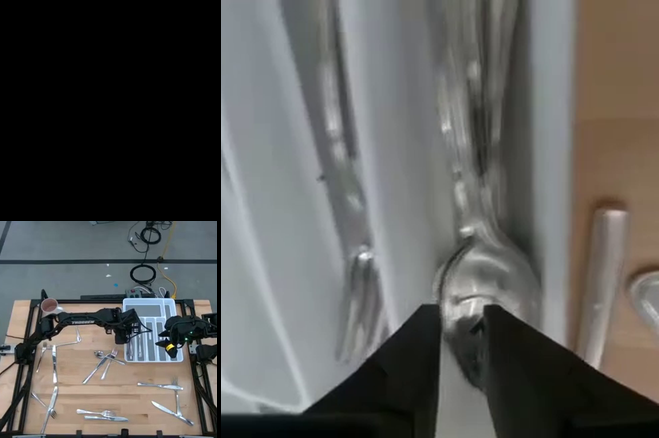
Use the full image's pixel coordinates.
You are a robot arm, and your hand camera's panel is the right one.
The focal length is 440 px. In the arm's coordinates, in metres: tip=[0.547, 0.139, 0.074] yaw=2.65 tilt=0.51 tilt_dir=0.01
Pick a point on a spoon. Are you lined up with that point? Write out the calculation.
Spoon: pixel (484, 273)
Spot straight below the gripper: (535, 206)
Offset right in the image ≈ -0.011 m
Offset up in the image ≈ -0.023 m
Image right, in the arm's axes = (cos(yaw), sin(yaw)) = (cos(2.65), sin(2.65)) = (-0.882, 0.472)
Image up, in the arm's axes = (-sin(yaw), cos(yaw)) = (-0.472, -0.882)
Move = offset right × image right + offset up × image up = -0.011 × (-0.882, 0.472) + (-0.023) × (-0.472, -0.882) = (0.021, 0.015) m
Target = tip + move = (0.547, 0.139) + (0.021, 0.015) = (0.568, 0.154) m
Distance to move = √(0.021² + 0.015²) = 0.026 m
Lined up (within 0.02 m)? 0.026 ≥ 0.02, so no
